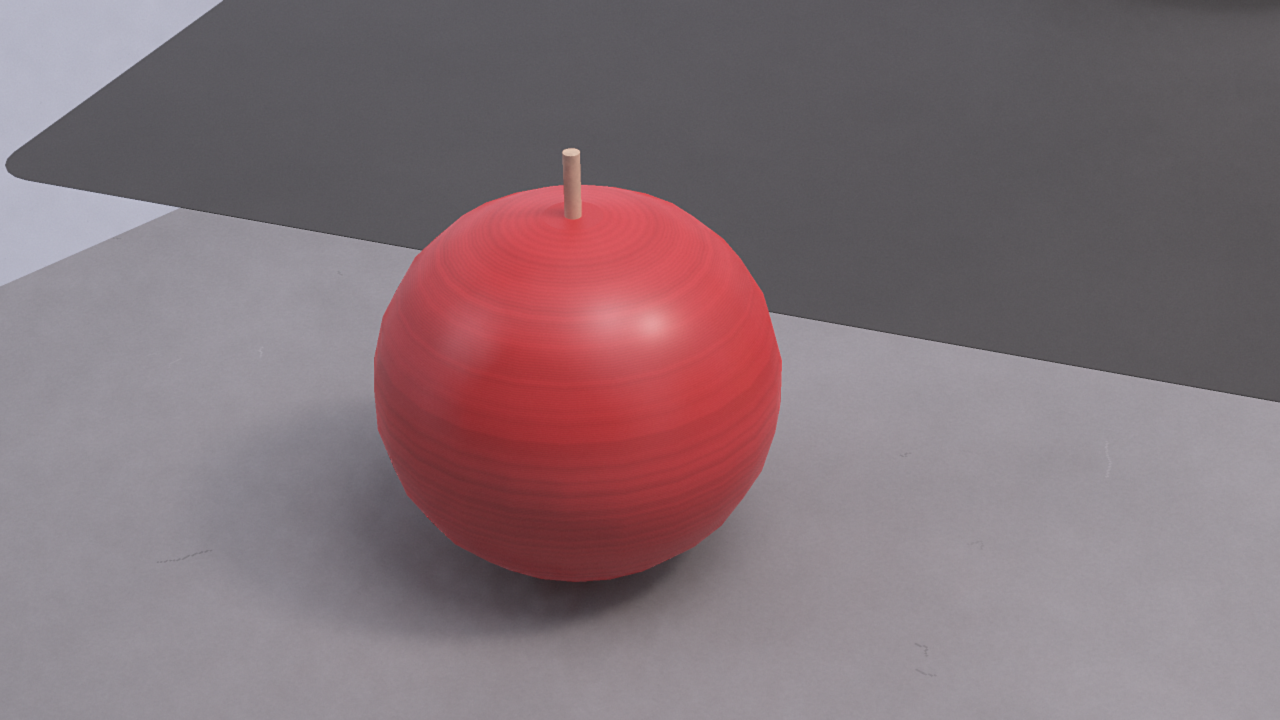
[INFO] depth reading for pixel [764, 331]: 0.303 m
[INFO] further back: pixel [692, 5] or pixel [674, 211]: pixel [692, 5]
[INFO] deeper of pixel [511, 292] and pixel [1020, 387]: pixel [1020, 387]
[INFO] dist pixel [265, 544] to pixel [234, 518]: 0.009 m
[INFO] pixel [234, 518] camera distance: 0.333 m
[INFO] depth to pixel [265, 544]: 0.327 m
